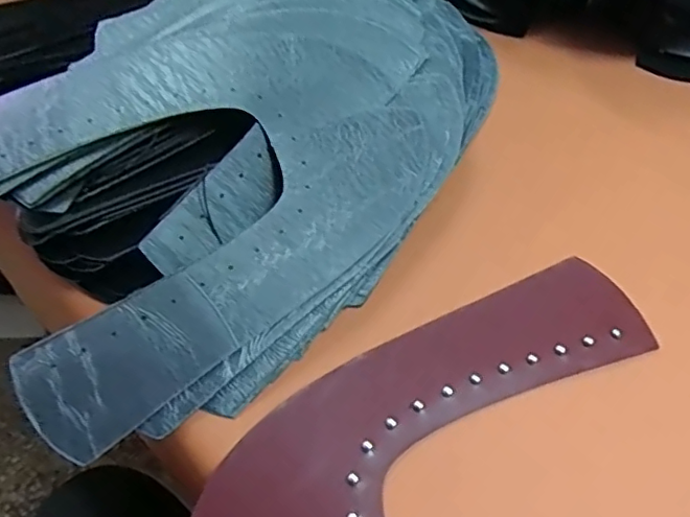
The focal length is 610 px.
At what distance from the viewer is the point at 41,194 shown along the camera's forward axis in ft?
1.111

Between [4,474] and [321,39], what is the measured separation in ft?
3.100

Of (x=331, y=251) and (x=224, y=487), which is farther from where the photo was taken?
(x=331, y=251)

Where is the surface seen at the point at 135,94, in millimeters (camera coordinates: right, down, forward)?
(-122, -96, 354)

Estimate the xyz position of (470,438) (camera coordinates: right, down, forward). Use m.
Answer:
(0.063, 0.090, 0.303)

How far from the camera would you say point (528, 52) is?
474 mm

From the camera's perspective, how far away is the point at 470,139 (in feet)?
1.369

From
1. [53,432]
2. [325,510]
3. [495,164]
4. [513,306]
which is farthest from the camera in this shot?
[495,164]

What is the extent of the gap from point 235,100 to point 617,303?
25.0cm

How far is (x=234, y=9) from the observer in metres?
0.391

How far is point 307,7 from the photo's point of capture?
0.395 meters

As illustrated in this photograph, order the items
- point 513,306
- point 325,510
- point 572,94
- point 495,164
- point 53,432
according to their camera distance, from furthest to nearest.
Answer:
point 572,94 > point 495,164 > point 513,306 > point 53,432 > point 325,510

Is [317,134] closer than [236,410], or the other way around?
[236,410]

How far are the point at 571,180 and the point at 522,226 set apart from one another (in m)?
0.053

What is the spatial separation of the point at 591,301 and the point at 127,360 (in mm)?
255

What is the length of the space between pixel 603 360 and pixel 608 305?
0.115ft

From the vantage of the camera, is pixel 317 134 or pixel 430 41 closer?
pixel 317 134

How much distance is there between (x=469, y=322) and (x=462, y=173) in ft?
0.367

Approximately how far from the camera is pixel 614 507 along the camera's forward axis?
0.287 m

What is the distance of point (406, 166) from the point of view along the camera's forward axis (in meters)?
0.366

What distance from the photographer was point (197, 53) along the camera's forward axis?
0.371 m

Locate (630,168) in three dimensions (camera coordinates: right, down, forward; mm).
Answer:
(188, -59, 400)

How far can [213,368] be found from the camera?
0.306 metres
